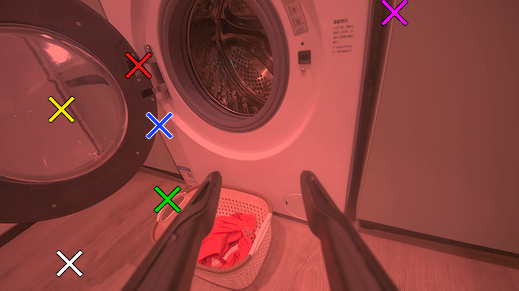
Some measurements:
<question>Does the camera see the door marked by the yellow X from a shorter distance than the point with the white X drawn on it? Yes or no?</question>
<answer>yes</answer>
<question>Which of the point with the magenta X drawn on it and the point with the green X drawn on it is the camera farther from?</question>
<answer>the point with the green X drawn on it</answer>
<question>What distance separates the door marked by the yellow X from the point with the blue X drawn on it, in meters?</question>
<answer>about 0.283 m</answer>
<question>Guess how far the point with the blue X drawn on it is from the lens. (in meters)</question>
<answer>about 0.675 m</answer>
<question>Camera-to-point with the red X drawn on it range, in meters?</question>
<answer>about 0.504 m</answer>
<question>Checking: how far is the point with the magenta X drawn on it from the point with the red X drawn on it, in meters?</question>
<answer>about 0.562 m</answer>
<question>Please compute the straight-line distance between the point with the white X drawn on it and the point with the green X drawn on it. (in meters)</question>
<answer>about 0.391 m</answer>
